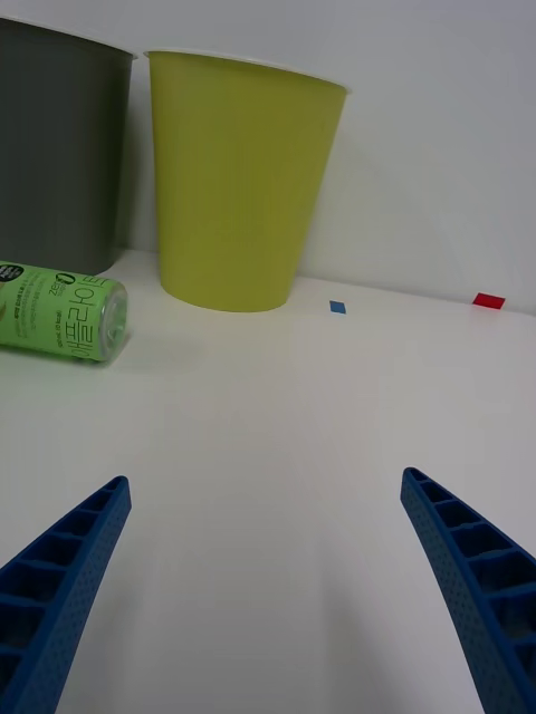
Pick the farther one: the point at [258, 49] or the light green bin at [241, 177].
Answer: point at [258, 49]
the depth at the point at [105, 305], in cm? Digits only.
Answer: 31.3
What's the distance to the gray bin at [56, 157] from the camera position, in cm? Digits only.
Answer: 41.3
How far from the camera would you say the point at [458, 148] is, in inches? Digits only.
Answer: 21.8
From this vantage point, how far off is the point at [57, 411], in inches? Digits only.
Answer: 11.3
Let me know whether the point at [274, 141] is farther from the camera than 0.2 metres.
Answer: Yep
